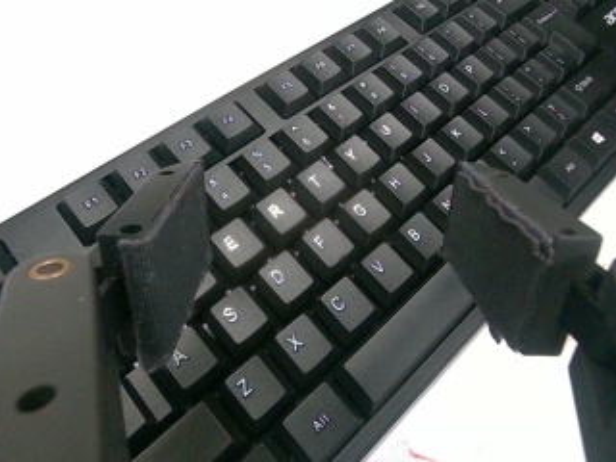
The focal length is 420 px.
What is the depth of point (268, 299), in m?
0.131
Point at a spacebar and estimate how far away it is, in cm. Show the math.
Position in the image: (376, 370)
Edge pixels: (389, 321), (424, 357)
Span in the image = √((424 − 389)² + (357 − 321)²) = 50 px
Physical span ≈ 1.5 cm
Depth = focal length × physical span / span in the image = 420 × 1.5 / 50 = 12.6 cm
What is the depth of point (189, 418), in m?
0.113
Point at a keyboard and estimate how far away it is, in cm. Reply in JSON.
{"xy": [530, 87], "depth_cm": 18.6}
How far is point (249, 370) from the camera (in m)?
0.121
